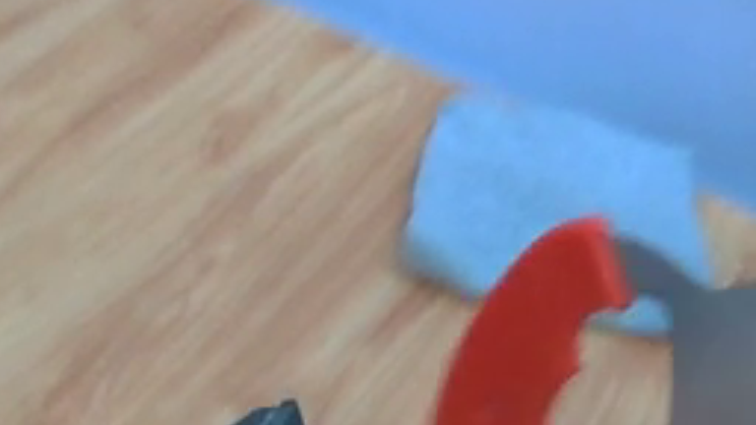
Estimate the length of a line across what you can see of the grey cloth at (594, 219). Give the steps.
Physical size ≈ 19.2 cm
Opposite edges: (413, 183), (703, 241)
Apparent size = sqrt((703 - 413)^2 + (241 - 183)^2) = 296 px
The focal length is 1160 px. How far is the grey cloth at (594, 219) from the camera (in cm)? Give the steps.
Depth = focal length * physical size / apparent size = 1160 * 19.2 / 296 = 75.2 cm
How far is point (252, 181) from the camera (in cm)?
74.0
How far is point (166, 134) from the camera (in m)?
0.756
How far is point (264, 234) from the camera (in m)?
0.709
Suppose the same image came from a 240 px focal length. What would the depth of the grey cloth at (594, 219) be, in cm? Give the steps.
Depth = focal length * physical size / apparent size = 240 * 19.2 / 296 = 15.6 cm
